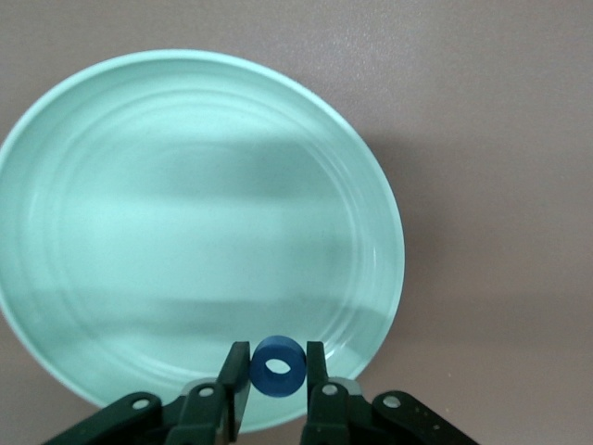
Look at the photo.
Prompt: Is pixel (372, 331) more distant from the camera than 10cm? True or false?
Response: True.

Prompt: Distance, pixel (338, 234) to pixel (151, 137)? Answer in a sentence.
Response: The Euclidean distance from pixel (338, 234) to pixel (151, 137) measures 10.4cm.

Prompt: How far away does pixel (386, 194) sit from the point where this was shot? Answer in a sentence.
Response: The range from the camera to pixel (386, 194) is 16.2cm.

